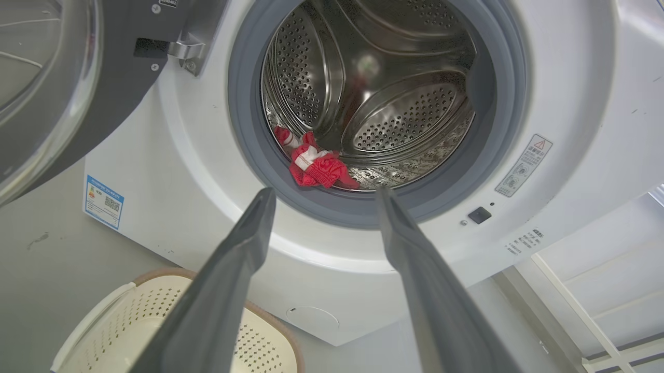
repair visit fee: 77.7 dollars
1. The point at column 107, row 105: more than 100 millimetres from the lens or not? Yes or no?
Yes
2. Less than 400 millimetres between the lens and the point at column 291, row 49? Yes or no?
No
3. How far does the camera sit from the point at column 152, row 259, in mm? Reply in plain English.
508 millimetres or so.
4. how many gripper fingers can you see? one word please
two
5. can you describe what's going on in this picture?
a white front-loading washing machine stands with its door open, and a bit of red and white fabric is lying in the metal drum. a pale basket with holes in it sits on the floor in front, and grey gripper fingers reach in from the bottom of the view.
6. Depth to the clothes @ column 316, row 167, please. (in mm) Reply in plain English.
Looks like 392 millimetres.
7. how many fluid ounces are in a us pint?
16 fluid ounces
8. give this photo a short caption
red and white cloth in an open washer
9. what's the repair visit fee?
77.7 dollars
